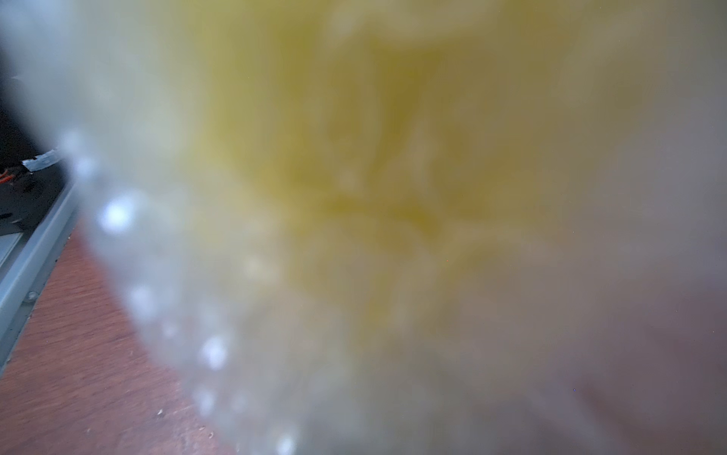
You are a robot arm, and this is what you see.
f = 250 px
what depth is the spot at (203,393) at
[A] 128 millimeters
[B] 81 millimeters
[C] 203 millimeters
[A]
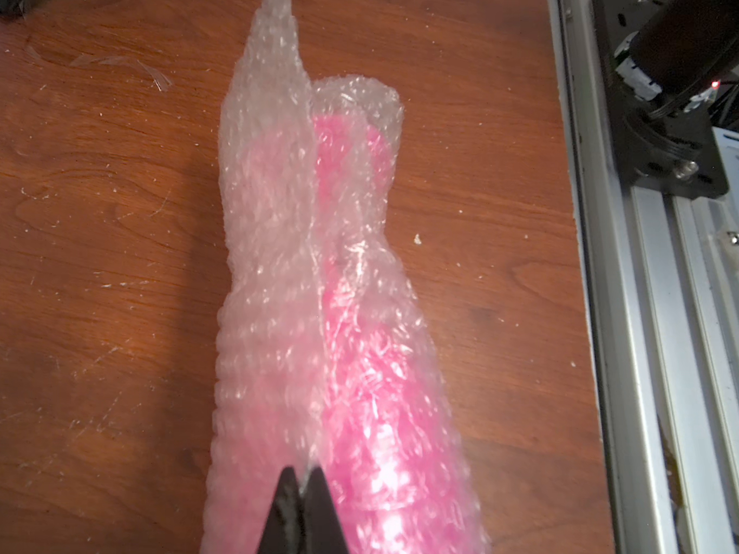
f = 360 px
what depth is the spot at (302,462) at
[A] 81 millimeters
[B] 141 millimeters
[A]
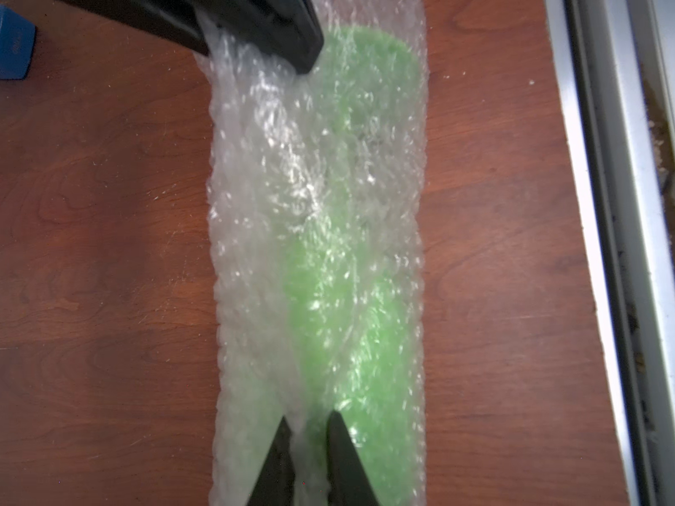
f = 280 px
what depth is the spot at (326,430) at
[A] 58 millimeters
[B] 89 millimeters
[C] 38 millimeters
[B]
